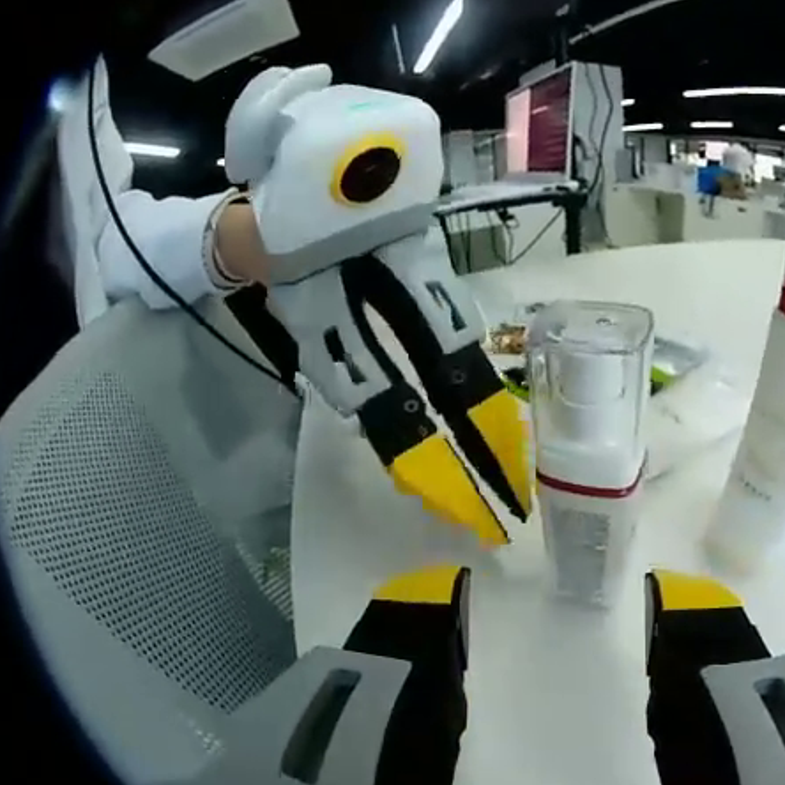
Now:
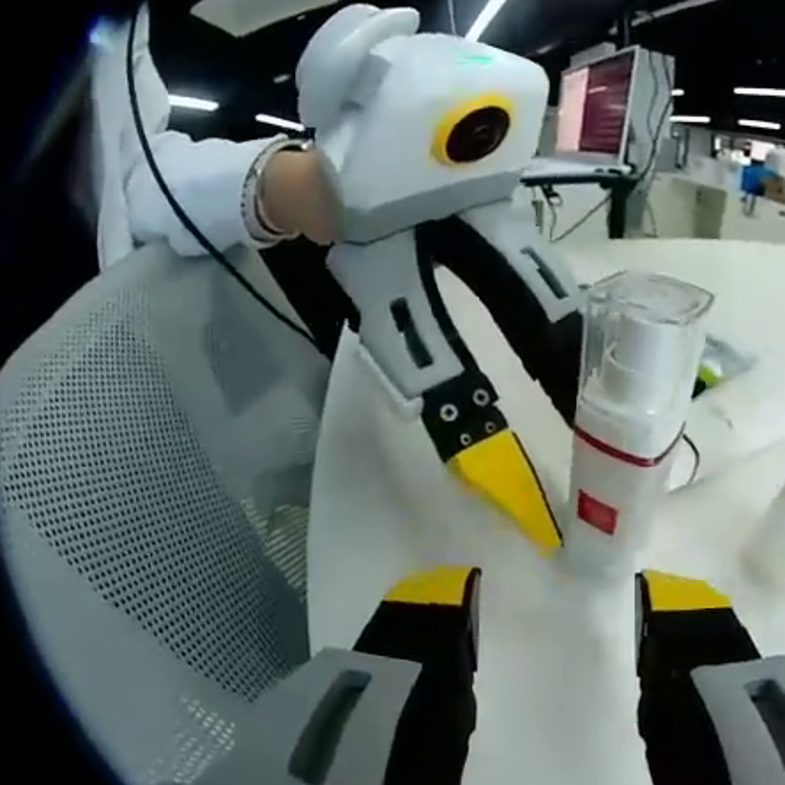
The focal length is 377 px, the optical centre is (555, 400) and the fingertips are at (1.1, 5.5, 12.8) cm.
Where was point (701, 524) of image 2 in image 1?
[661, 517]
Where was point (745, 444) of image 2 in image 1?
[700, 436]
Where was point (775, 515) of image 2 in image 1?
[725, 499]
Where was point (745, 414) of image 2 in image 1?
[697, 408]
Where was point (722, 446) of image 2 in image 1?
[676, 441]
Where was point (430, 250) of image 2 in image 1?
[353, 284]
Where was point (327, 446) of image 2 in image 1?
[302, 479]
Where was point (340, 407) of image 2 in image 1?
[309, 442]
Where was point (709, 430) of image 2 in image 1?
[661, 428]
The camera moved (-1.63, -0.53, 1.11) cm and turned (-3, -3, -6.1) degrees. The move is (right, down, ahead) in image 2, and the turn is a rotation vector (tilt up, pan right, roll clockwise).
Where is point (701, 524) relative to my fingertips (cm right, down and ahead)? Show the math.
Match in image 1: (661, 517)
Lens distortion: too large to triangulate
Depth ≈ 17.2 cm
Right of the camera ≈ 7.3 cm
Down from the camera ≈ 6.2 cm
Offset = (right, down, depth) − fingertips = (7.3, 6.2, 17.2) − (1.1, 5.5, 12.8) = (6.2, 0.7, 4.4) cm
Would the fingertips close on that exact spot? no
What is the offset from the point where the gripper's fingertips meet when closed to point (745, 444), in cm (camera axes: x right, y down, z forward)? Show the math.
Match in image 1: (700, 436)
Lens distortion: too large to triangulate
Depth ≈ 18.9 cm
Right of the camera ≈ 10.5 cm
Down from the camera ≈ 2.5 cm
Offset = (right, down, depth) − fingertips = (10.5, 2.5, 18.9) − (1.1, 5.5, 12.8) = (9.4, -3.0, 6.1) cm
Would the fingertips close on that exact spot? no
